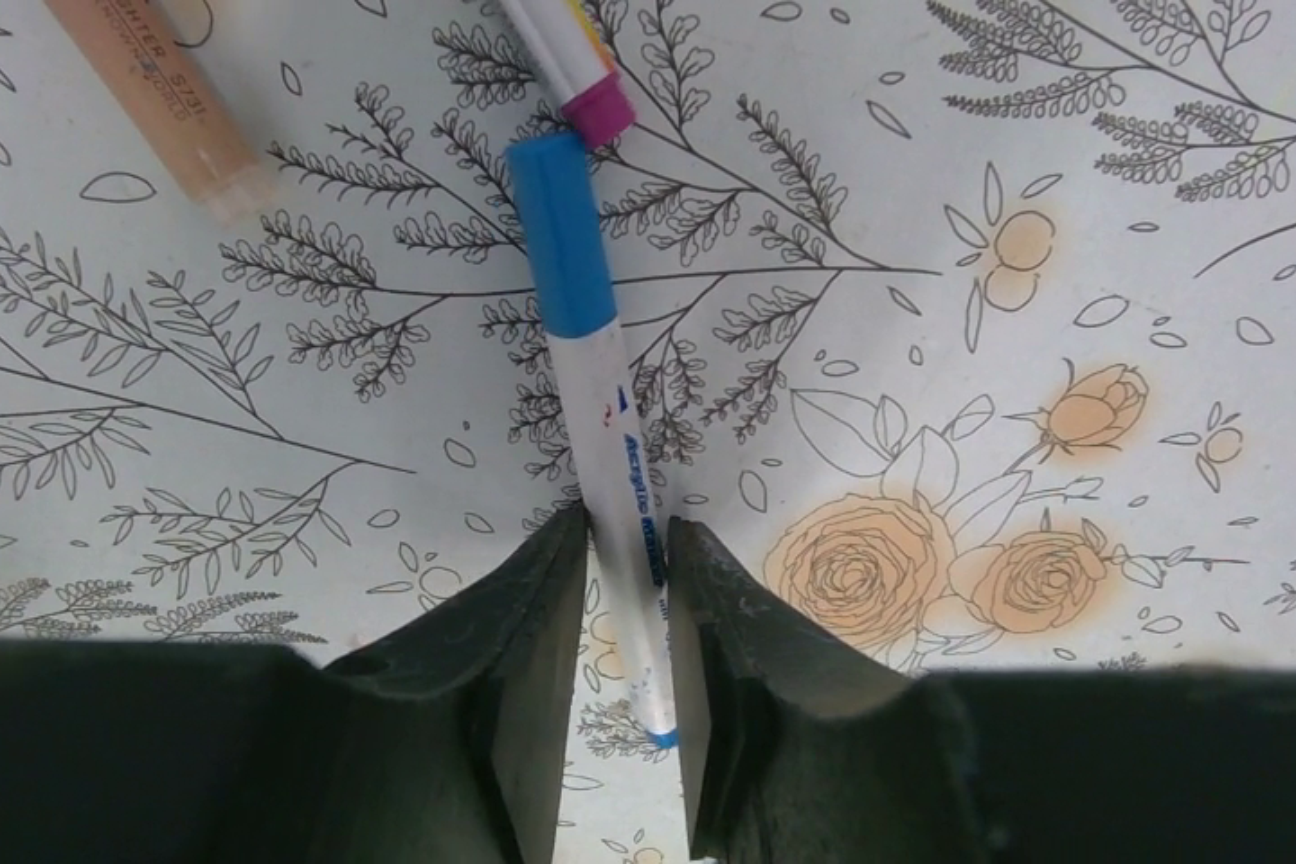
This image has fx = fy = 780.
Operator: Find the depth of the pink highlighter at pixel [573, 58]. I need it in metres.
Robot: The camera is 0.113 metres from the pink highlighter at pixel [573, 58].
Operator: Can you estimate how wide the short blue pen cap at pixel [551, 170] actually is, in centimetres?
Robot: Approximately 1.1 centimetres.
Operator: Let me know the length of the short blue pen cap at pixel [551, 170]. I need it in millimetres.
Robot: Roughly 30 millimetres at its longest.
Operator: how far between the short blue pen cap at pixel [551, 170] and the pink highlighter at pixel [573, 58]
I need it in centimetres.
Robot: Roughly 1.6 centimetres.
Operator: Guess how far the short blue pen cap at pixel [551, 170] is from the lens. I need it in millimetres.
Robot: About 115 millimetres from the camera.
